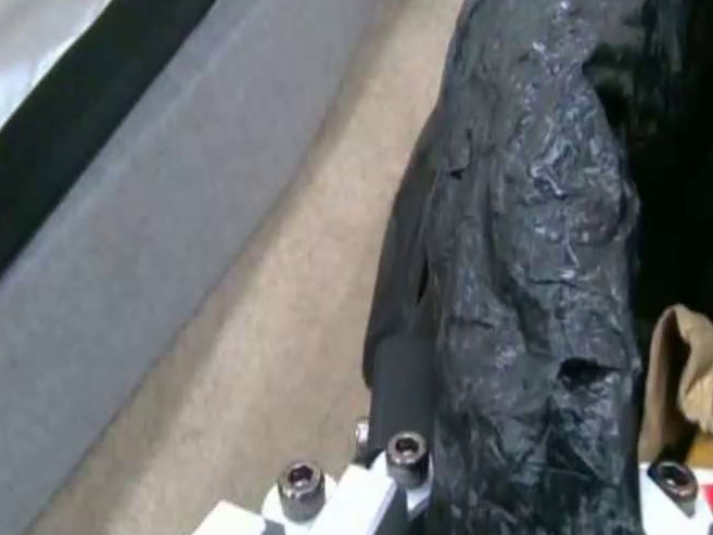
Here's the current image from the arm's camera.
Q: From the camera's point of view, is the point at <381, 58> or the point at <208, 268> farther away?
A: The point at <381, 58>.
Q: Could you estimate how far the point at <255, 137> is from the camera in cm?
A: Roughly 58.8 centimeters.
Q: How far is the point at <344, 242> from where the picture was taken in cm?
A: Roughly 61.6 centimeters.
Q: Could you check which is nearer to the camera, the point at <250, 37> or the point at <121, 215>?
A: The point at <121, 215>.
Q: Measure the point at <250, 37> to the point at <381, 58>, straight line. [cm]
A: Roughly 26.0 centimeters.
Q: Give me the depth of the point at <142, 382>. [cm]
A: Roughly 56.2 centimeters.
